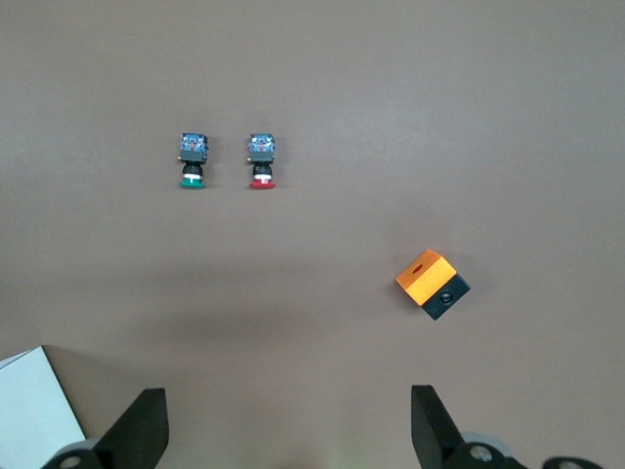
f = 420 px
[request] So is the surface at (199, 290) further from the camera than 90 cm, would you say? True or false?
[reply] False
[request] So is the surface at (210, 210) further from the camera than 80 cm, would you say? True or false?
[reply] False
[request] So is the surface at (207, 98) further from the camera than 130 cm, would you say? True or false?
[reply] False
